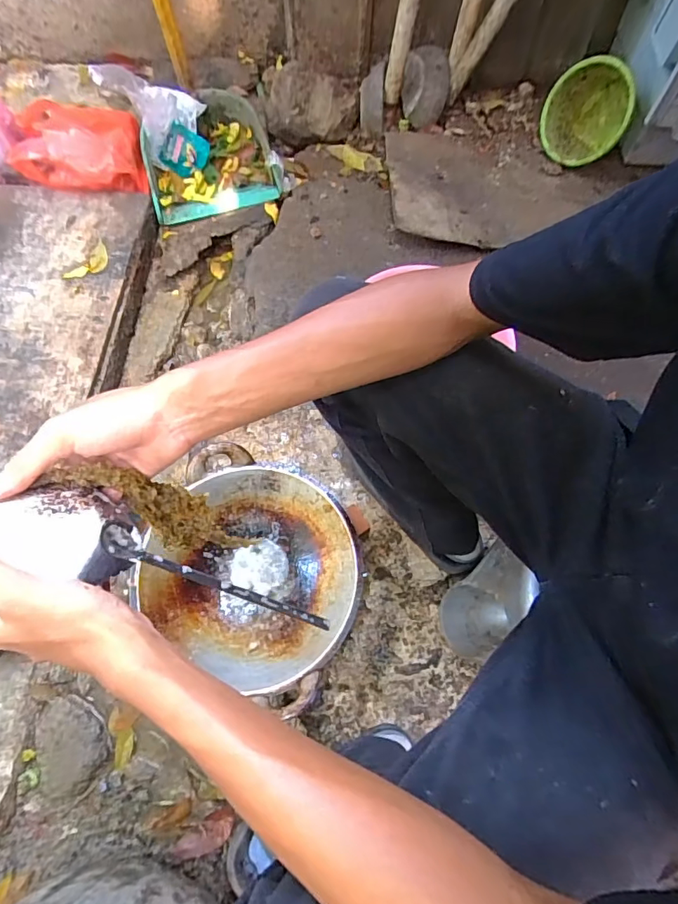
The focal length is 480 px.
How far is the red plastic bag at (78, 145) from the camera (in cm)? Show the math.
Edges: (7, 153), (146, 174)
Actual size ≈ 29.4 cm
Size in pixels = √((146 - 7)² + (174 - 153)²) = 141 px
Depth = focal length · actual size / size in pixels = 480 · 29.4 / 141 = 100.1 cm
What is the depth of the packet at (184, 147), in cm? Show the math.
Edges: (163, 140), (206, 165)
Actual size ≈ 10.6 cm
Size in pixels = √((206 - 163)² + (165 - 140)²) = 50 px
Depth = focal length · actual size / size in pixels = 480 · 10.6 / 50 = 101.8 cm
